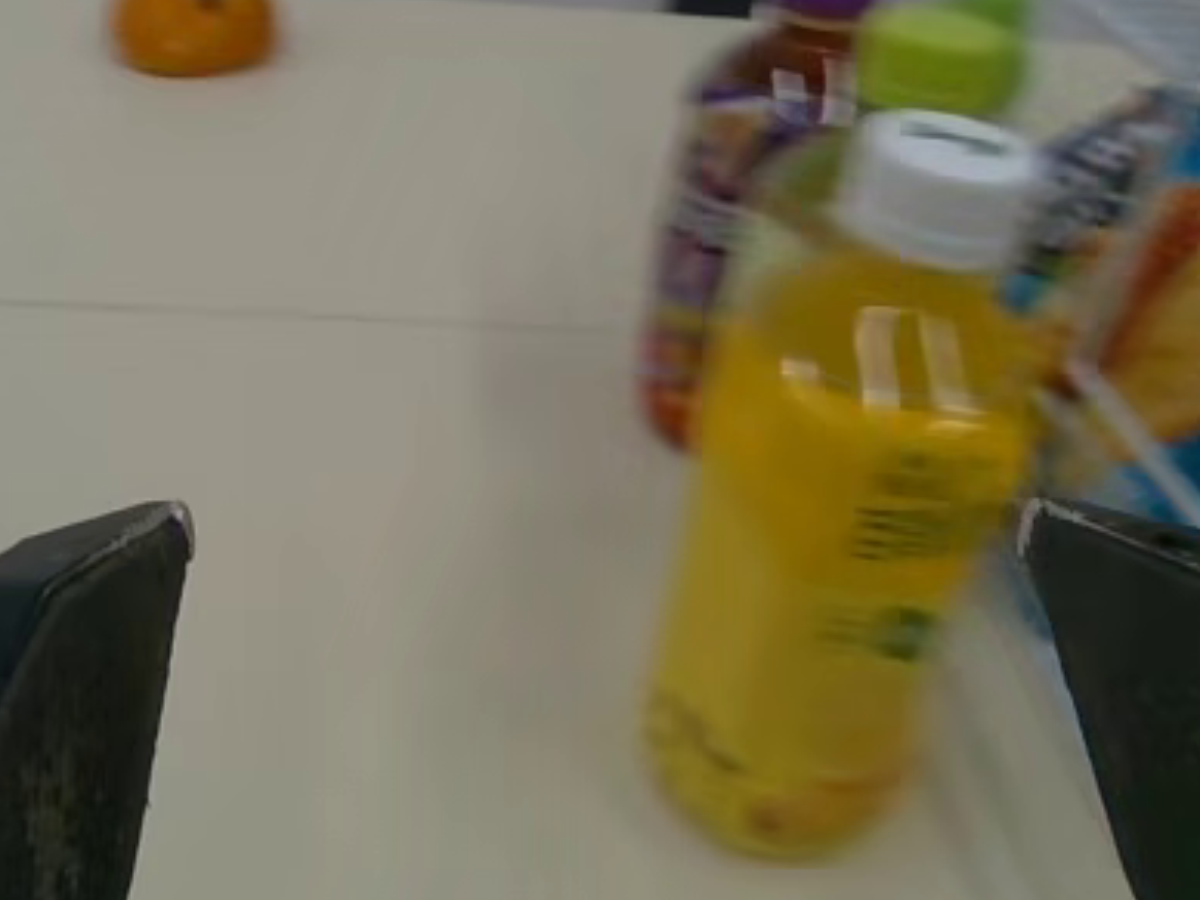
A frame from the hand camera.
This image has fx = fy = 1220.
Placing ten identical items end to end, which would make the longer row: ten of the white cap at (932, 193) or the bottle at (864, 394)?

the bottle

If the camera swivels sideways, in which direction, left or right, does the bottle at (864, 394) get centred before it is lost?

right

With a single light equally far from each, which of the bottle at (864, 394) or the white cap at (932, 193) would shade a tinier patch of the surface behind it?

the white cap

